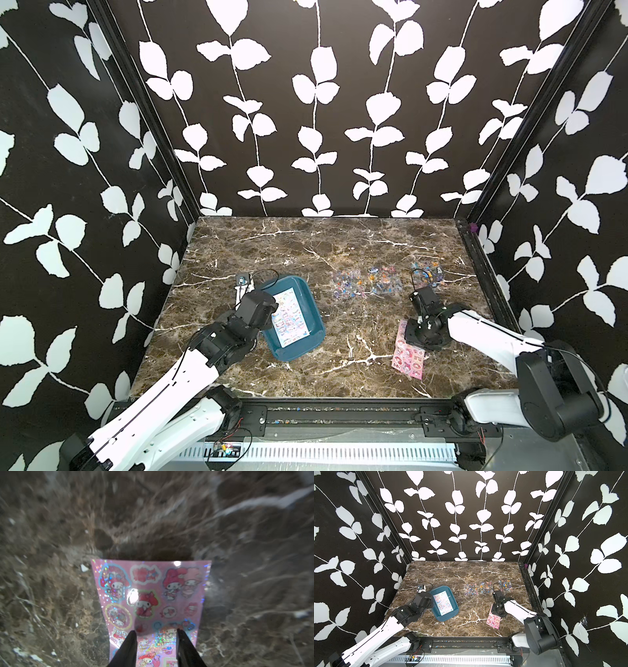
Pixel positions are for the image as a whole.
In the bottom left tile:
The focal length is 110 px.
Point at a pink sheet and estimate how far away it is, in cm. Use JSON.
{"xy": [153, 589], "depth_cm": 9.0}
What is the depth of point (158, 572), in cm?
8.5
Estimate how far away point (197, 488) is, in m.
0.074
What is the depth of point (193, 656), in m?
0.064
